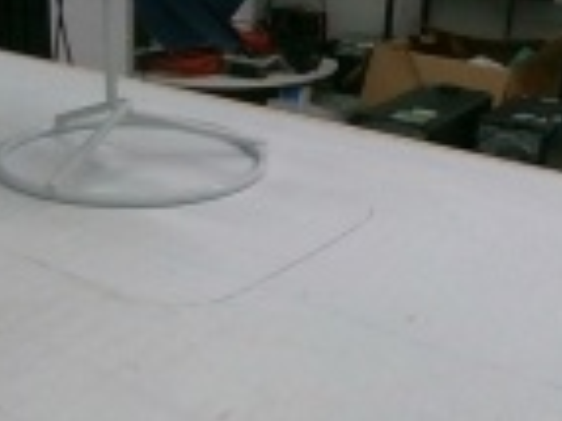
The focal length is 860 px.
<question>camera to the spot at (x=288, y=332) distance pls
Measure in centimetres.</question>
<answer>around 27.9 centimetres</answer>
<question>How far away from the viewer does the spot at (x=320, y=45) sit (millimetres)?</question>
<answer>around 3485 millimetres</answer>
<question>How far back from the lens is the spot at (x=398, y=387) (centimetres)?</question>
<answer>around 25.3 centimetres</answer>
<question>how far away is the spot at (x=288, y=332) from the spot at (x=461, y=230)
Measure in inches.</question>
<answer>around 4.8 inches</answer>
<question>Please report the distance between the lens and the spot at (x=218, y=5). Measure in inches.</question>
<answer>around 14.3 inches</answer>
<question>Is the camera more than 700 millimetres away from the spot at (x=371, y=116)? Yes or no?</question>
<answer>yes</answer>
